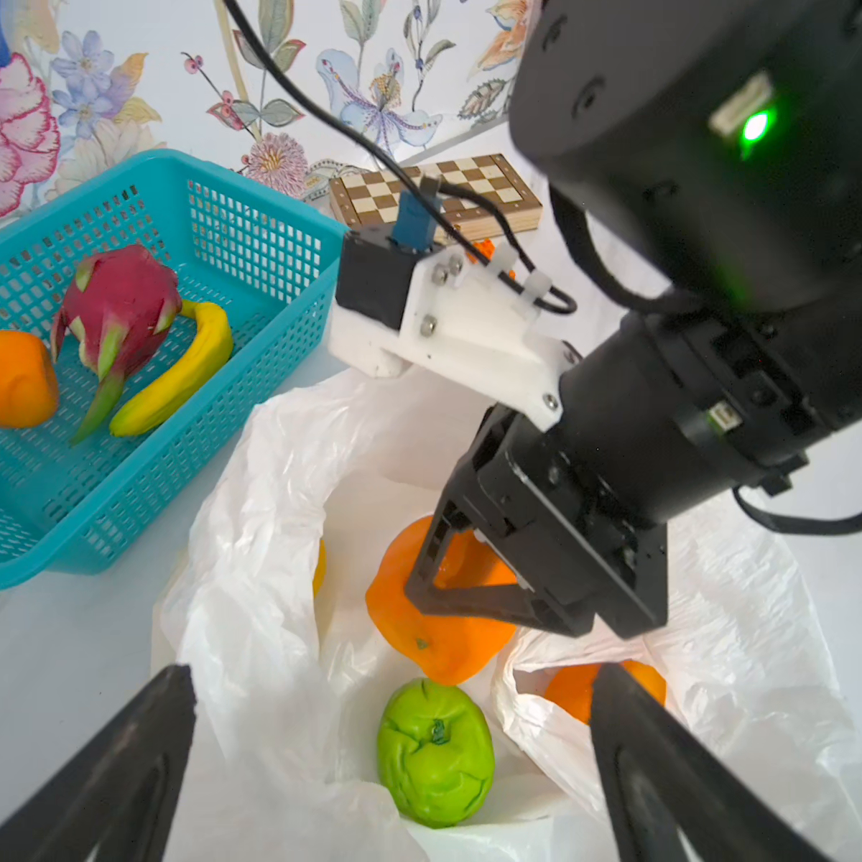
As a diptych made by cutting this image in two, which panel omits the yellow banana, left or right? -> Right.
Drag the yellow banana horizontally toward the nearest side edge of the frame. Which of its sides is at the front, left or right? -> Left.
